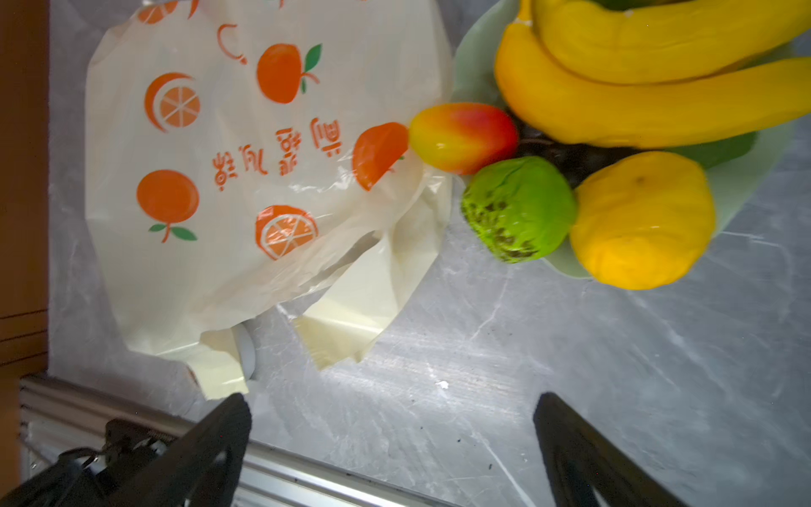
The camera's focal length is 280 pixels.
1. what in-plane offset gets the end effector aligned with the pale green wavy-edged plastic dish at pixel <472, 70> in the wrist cam view
Use cm.
6.1 cm to the right, 10.6 cm up.
2. Quick check: fingertips to the pale green wavy-edged plastic dish at pixel <472, 70>, along the approach axis, how far in cm?
21.5 cm.
